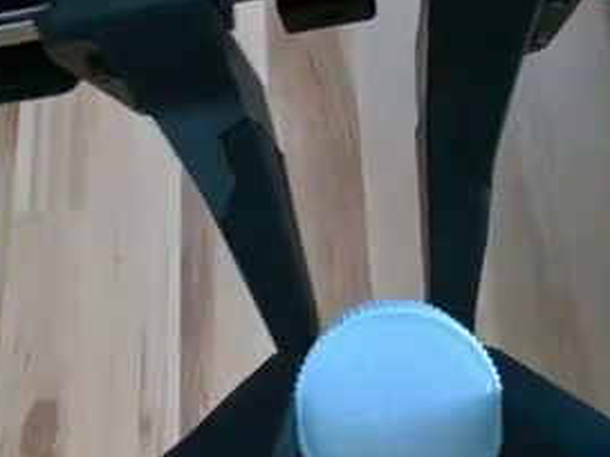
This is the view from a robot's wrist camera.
Question: Could you figure out which of the white cap at (398, 415) and pixel (490, 314) is farther away?
Answer: pixel (490, 314)

Question: Of pixel (84, 117) and pixel (487, 379), which is a longer way from the camera?
Answer: pixel (84, 117)

Question: Estimate the camera's range to pixel (37, 124). In metres, please.
Answer: 0.381 m

Question: Looking at this photo, would you say pixel (263, 222) is nearer to the camera than pixel (155, 243)?
Answer: yes

Question: What's the camera depth reading for pixel (19, 449) in metres?
Answer: 0.324 m

Question: I want to know how far the white cap at (398, 415) is from pixel (155, 243). In metres, please.
Answer: 0.275 m

